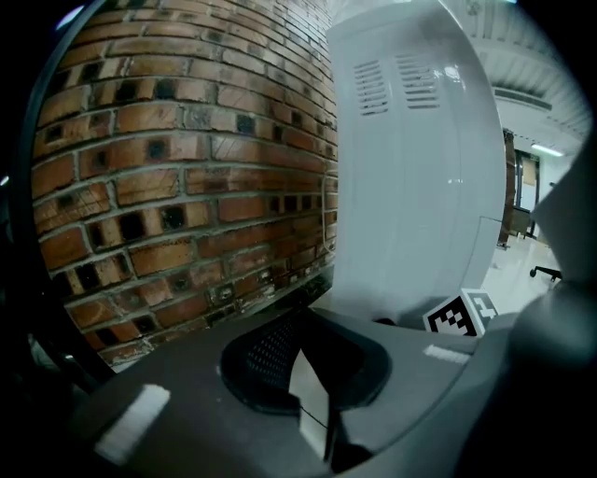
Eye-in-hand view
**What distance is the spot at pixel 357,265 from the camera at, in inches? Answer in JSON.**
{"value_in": 10.2}

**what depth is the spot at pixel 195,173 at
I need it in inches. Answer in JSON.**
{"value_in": 8.0}

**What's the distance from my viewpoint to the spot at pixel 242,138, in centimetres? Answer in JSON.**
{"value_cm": 24.7}

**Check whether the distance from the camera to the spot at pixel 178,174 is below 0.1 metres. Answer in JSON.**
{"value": false}

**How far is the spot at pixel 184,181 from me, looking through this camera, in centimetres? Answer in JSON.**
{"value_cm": 19.5}

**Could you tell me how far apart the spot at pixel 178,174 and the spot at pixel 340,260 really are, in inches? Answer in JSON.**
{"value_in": 13.5}

